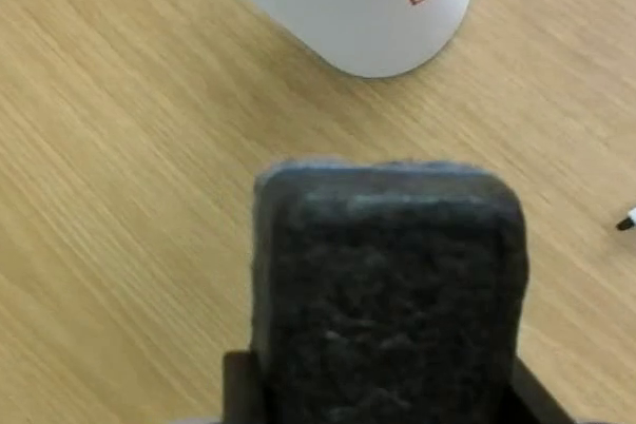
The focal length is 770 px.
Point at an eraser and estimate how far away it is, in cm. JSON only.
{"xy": [388, 292], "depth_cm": 13.8}
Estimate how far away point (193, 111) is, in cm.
46.3
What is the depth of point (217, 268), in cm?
46.5
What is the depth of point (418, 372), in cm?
14.3
